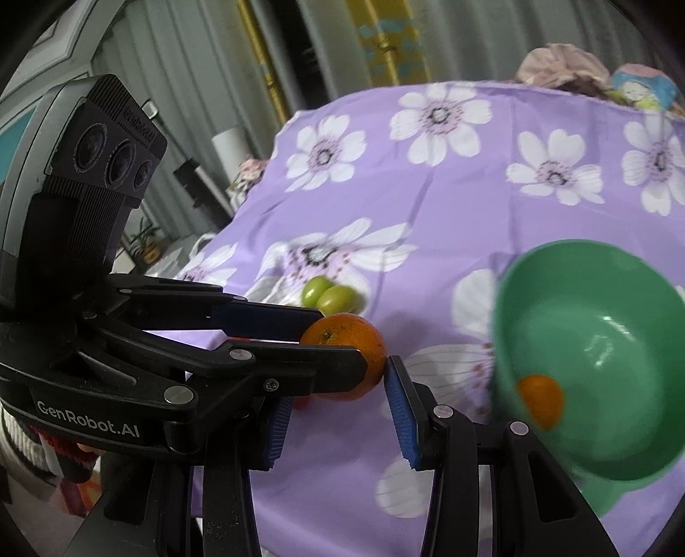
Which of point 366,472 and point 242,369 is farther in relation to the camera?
point 366,472

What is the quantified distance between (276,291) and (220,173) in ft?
4.313

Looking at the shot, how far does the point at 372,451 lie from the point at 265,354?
0.395 feet

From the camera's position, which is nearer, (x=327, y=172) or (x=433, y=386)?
(x=433, y=386)

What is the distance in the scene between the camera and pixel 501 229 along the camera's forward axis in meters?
0.272

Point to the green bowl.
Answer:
(600, 342)

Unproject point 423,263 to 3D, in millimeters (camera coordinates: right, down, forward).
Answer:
(82, -31, 254)

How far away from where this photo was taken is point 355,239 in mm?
359

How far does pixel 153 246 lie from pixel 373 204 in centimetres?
206.2

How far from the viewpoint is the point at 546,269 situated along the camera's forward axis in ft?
0.530

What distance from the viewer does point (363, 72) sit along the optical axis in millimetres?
720

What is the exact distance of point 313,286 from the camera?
27.3 cm

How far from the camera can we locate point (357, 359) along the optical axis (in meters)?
0.091

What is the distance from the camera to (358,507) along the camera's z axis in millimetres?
121

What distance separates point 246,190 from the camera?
712 millimetres

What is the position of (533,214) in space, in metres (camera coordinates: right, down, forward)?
(0.271, -0.113, 0.289)

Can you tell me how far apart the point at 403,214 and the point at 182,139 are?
5.019ft
